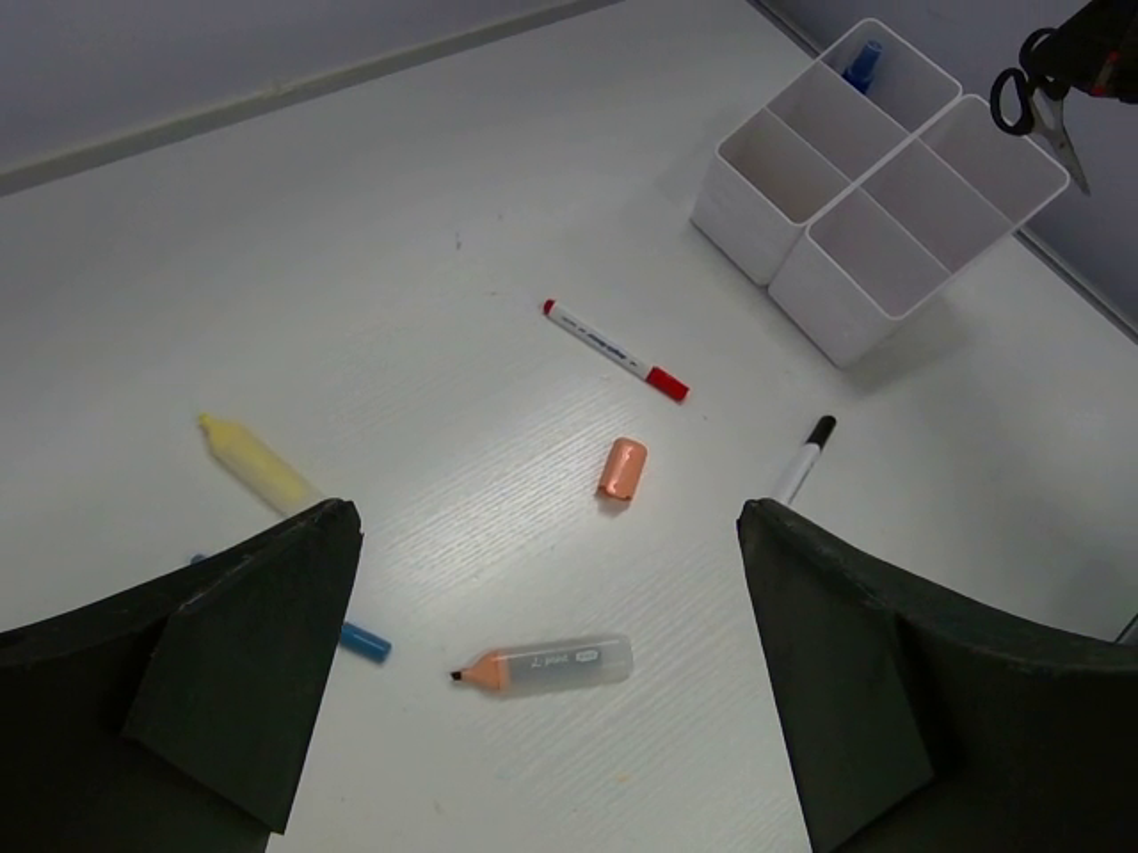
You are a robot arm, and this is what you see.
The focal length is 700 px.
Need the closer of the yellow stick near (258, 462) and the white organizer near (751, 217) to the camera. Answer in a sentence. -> Of the yellow stick near (258, 462) and the white organizer near (751, 217), nearest the camera position is the yellow stick.
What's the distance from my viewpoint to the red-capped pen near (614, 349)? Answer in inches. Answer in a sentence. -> Looking through the camera, the red-capped pen near (614, 349) is about 19.9 inches away.
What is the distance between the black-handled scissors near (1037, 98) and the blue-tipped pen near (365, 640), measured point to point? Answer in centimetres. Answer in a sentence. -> The straight-line distance between the black-handled scissors near (1037, 98) and the blue-tipped pen near (365, 640) is 51.4 centimetres.
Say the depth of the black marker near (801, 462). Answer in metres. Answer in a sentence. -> Measured from the camera, the black marker near (801, 462) is 0.483 metres away.
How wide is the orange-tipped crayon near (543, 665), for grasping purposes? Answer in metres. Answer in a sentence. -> To fit around the orange-tipped crayon near (543, 665), the fingers should spread 0.029 metres.
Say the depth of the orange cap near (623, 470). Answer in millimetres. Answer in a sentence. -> In camera coordinates, the orange cap near (623, 470) has a depth of 449 millimetres.
